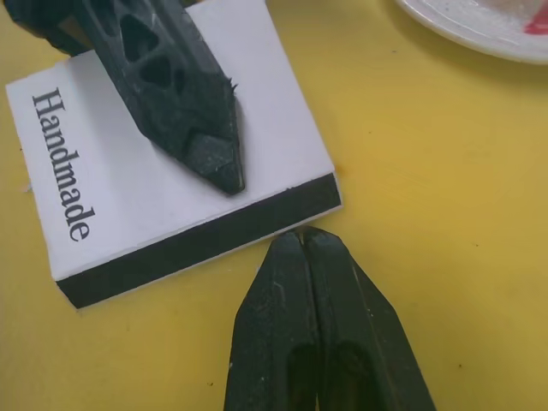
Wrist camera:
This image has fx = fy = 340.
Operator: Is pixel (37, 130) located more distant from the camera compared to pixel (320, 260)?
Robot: yes
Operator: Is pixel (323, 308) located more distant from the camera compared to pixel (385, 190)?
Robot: no
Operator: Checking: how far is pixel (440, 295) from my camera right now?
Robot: Seen from the camera, pixel (440, 295) lies at a depth of 9.2cm.
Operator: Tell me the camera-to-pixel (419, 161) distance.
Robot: The distance from the camera to pixel (419, 161) is 11.1cm.
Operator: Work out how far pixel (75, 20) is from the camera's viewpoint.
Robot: Seen from the camera, pixel (75, 20) lies at a depth of 9.4cm.
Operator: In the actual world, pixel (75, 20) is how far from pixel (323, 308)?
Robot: Measured point to point, pixel (75, 20) and pixel (323, 308) are 10.3cm apart.
